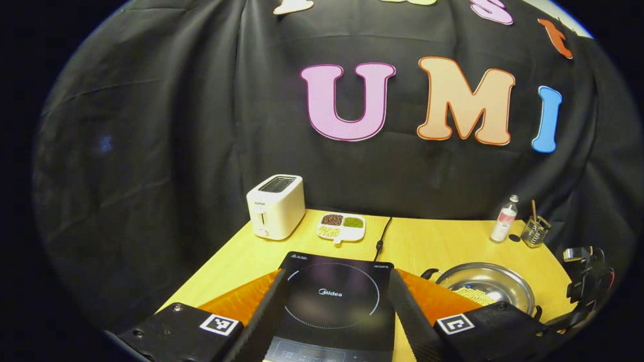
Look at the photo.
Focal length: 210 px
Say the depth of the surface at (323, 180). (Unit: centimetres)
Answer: approx. 72.6 centimetres
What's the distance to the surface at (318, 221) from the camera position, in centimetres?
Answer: approx. 71.1 centimetres
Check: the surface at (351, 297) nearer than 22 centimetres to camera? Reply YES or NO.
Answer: NO
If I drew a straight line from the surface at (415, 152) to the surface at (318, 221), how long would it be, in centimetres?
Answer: approx. 41.7 centimetres
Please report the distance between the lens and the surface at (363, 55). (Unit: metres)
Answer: approx. 0.514 metres
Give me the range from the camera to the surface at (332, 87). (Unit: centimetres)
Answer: approx. 58.8 centimetres
